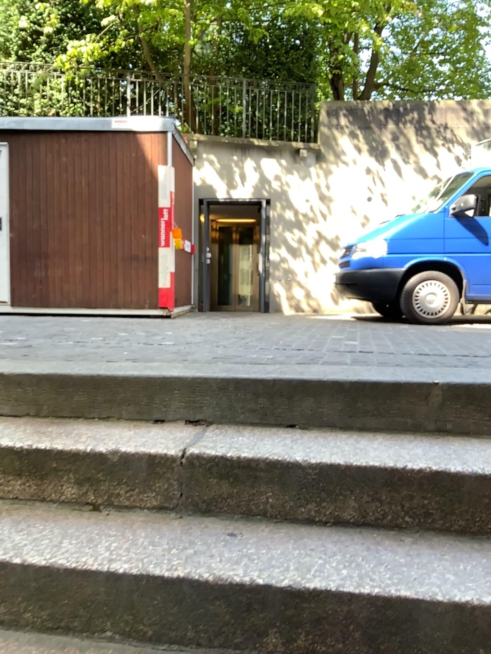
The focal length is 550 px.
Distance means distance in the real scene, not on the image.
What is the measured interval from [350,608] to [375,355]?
1.18 m

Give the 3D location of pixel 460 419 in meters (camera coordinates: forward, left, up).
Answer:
(1.62, -0.63, -0.28)

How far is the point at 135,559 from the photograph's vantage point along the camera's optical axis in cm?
124

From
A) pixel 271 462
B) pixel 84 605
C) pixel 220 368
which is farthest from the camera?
pixel 220 368

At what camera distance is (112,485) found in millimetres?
1512

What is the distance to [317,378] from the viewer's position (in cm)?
172

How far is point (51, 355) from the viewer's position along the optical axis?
7.50 feet

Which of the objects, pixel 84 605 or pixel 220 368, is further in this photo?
pixel 220 368

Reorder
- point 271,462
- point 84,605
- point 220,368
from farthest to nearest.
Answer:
point 220,368
point 271,462
point 84,605

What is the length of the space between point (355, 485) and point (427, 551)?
224mm

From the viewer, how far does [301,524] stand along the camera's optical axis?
55.5 inches

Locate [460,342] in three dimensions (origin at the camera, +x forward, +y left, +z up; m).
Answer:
(2.41, -0.94, -0.08)

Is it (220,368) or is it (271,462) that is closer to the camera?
(271,462)

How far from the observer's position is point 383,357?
82.7 inches

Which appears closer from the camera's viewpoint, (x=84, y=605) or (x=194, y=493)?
(x=84, y=605)

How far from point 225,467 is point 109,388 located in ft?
1.88

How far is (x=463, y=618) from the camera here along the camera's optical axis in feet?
3.52

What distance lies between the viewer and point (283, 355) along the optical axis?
2260mm

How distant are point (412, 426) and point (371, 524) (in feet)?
1.22

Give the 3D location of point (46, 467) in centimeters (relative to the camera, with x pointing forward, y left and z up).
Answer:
(154, 56, -40)

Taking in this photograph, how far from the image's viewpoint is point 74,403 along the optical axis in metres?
1.83

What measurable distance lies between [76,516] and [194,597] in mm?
453

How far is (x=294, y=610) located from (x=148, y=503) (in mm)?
529
